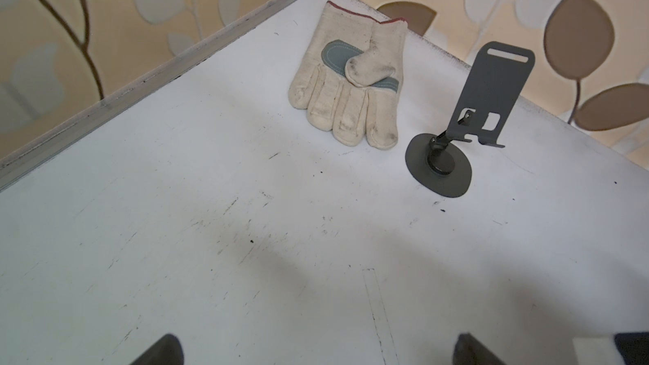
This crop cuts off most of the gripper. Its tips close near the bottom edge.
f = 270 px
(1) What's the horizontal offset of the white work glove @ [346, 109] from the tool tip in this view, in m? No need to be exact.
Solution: 0.03 meters right.
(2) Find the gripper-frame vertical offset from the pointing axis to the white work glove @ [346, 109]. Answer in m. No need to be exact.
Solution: 0.03 meters up.
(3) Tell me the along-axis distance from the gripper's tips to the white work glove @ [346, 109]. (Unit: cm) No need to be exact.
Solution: 26 centimeters.
